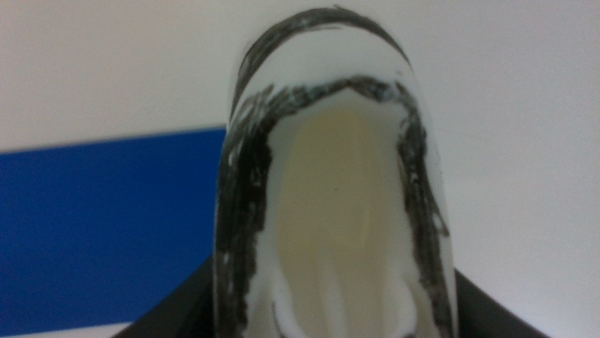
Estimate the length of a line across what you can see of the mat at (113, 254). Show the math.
True size ≈ 9.3 cm
Opposite edges: (102, 142), (121, 321)
Size in pixels = √((121 - 102)² + (321 - 142)²) = 180 px
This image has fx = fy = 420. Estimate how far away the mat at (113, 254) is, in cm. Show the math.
Distance from the camera = focal length × true size / size in pixels = 420 × 9.3 / 180 = 21.7 cm
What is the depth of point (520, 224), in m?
0.225
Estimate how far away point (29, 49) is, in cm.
19.9
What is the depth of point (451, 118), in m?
0.216
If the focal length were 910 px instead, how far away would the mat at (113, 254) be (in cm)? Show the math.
Distance from the camera = focal length × true size / size in pixels = 910 × 9.3 / 180 = 47.0 cm
